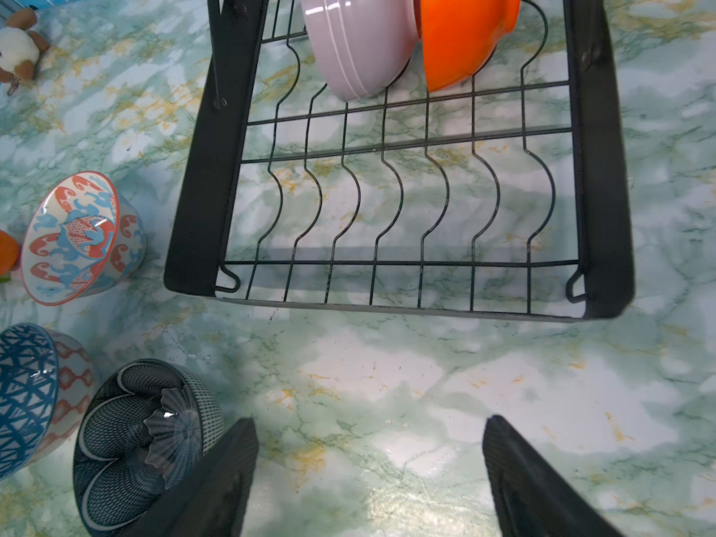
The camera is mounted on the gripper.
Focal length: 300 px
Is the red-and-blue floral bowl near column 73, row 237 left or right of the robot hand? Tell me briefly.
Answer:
Left, judging by the image.
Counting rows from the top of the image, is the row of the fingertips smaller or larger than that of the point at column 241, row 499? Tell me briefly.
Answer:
The row number is smaller for the fingertips.
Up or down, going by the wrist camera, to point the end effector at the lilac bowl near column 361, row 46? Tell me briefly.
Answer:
In the picture, up.
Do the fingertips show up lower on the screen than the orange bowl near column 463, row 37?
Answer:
Yes.
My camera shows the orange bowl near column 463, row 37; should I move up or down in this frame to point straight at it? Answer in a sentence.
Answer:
Shift up, then it points at the orange bowl near column 463, row 37.
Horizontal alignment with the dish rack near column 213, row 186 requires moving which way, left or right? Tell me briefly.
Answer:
My answer: left.
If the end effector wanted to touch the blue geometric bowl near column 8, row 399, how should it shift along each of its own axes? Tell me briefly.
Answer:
It's 32.9cm left, 14.2cm down and 13.1cm forward in the gripper's frame.
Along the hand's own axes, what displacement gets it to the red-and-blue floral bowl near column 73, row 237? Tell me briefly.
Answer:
The gripper should go 31.3cm left, 3.3cm down and 23.4cm forward.
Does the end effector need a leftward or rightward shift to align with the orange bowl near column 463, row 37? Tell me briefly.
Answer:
From what I can see, right.
